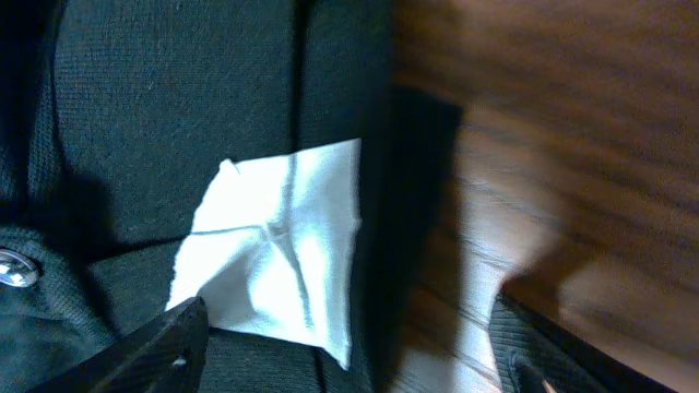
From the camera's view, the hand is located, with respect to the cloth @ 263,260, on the right.
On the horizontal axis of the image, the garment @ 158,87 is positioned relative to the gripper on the left.
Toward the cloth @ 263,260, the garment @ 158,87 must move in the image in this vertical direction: down.
